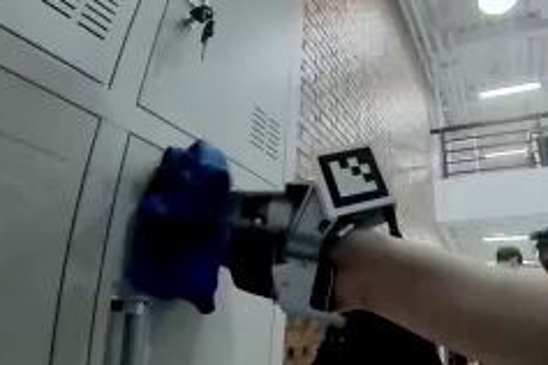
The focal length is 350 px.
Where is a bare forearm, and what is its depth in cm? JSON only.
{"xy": [424, 280], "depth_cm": 29.1}
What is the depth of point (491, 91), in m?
4.571
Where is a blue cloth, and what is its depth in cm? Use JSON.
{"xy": [181, 236], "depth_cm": 31.3}
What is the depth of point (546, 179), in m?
4.055
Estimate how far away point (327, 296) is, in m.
0.310
